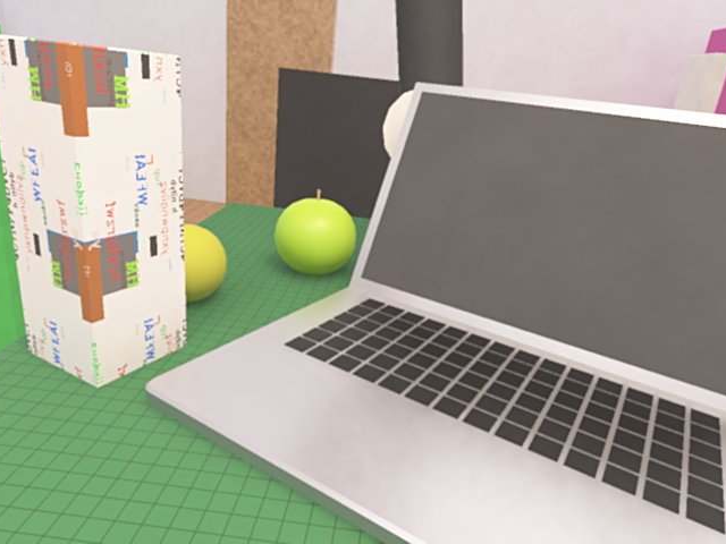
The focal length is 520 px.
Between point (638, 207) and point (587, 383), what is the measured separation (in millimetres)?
136

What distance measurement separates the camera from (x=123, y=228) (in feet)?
0.980

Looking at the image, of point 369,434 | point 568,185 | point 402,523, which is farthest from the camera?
point 568,185

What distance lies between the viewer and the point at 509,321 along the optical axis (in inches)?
15.81

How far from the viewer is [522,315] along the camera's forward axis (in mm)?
398

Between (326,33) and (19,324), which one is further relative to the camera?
(326,33)

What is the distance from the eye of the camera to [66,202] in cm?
27.9

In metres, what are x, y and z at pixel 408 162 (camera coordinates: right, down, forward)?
(0.042, -0.099, 0.466)

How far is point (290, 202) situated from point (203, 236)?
2.194ft

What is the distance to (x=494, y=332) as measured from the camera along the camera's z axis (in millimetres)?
406

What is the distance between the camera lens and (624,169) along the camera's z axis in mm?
382

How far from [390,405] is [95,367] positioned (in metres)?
0.174

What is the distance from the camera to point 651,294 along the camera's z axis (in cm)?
36.0

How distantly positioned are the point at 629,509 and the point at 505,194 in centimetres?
25.2

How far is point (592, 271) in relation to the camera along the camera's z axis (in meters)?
0.380

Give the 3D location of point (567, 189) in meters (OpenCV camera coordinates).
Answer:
(0.160, -0.064, 0.398)

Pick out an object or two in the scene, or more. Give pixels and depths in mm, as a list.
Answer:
- box (93,200): 279 mm
- laptop (548,330): 387 mm

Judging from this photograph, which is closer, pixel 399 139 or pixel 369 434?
pixel 369 434
